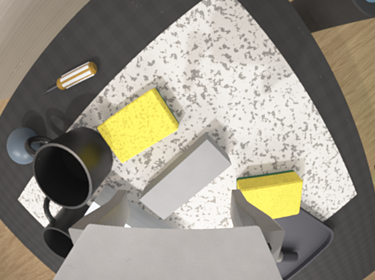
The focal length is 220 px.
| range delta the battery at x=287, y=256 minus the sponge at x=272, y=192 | 5.9 cm |
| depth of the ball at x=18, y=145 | 24.8 cm |
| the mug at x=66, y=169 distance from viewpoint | 30.4 cm |
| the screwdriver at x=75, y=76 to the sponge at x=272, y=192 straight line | 30.2 cm |
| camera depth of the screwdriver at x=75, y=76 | 25.3 cm |
